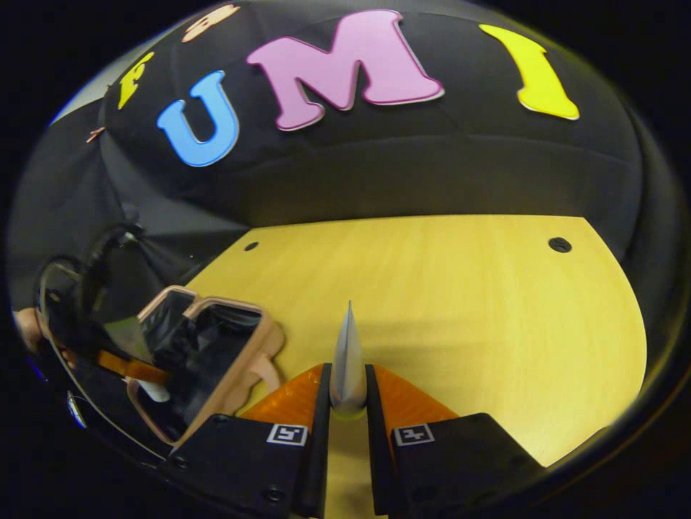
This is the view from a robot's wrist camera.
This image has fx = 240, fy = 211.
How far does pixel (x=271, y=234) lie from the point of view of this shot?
The camera is 29.9 inches from pixel (x=271, y=234).
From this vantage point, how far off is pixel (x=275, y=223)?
30.5 inches.
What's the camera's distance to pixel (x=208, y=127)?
About 18.0 inches from the camera.
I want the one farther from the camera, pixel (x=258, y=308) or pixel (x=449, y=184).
Pixel (x=449, y=184), it's more distant.
